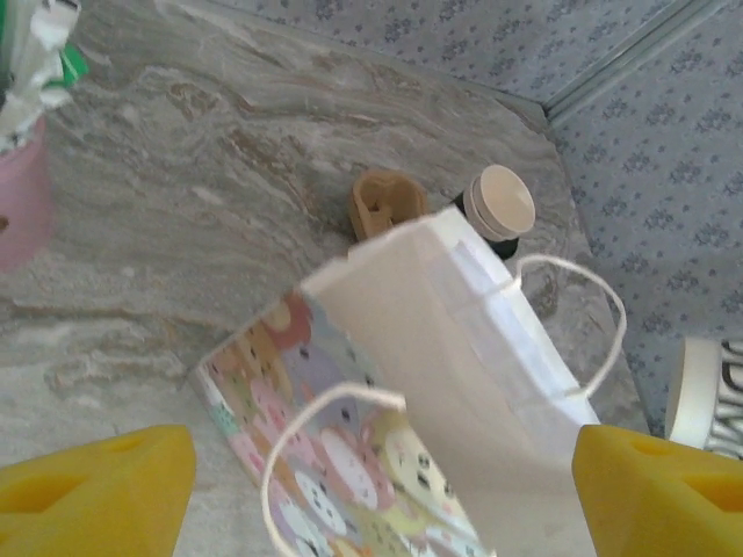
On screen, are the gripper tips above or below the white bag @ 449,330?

below

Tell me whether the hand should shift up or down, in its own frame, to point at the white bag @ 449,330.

down

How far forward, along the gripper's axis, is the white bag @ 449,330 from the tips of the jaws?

about 7.7 in

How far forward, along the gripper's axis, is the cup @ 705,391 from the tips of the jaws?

about 4.5 in

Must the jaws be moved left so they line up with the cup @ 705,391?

no

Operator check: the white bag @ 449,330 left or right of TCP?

right

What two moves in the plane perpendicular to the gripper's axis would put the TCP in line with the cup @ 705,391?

right: 6.4 in; down: 3.1 in

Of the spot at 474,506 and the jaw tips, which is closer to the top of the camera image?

the jaw tips

